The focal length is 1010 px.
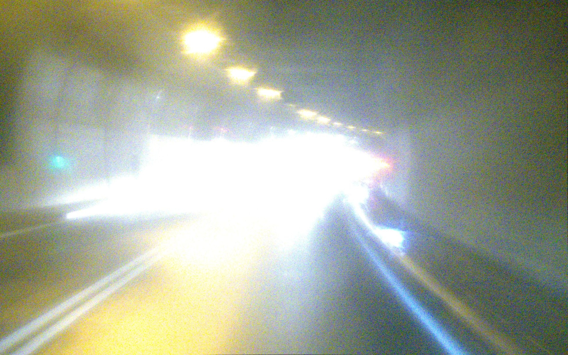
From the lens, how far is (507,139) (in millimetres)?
14507

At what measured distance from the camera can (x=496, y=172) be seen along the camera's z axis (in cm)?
1549

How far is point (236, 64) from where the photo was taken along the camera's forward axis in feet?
115

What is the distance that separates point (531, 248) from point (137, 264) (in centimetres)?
548

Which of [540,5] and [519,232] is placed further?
[519,232]

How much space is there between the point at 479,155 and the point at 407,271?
3809 millimetres

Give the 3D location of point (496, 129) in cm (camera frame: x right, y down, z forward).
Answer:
(329, -67, 1556)

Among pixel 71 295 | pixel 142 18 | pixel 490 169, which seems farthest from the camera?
pixel 142 18

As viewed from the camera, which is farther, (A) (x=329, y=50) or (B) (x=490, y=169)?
(A) (x=329, y=50)

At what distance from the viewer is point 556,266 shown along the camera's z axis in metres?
11.2

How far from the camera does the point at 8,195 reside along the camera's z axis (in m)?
25.8

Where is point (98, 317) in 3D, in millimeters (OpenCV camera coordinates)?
(-1841, 1431, 10169)

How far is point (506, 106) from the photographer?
1458cm

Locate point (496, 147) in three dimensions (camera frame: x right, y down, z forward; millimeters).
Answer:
(3266, -403, 15411)

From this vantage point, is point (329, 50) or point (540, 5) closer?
point (540, 5)

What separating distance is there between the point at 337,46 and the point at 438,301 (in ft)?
69.0

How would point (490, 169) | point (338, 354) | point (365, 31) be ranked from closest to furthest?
1. point (338, 354)
2. point (490, 169)
3. point (365, 31)

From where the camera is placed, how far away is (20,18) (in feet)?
80.5

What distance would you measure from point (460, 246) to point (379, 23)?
11165mm

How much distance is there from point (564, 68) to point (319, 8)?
40.4 ft

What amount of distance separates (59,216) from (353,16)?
881 centimetres

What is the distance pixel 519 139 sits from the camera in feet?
46.3

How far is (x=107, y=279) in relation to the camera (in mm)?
12544
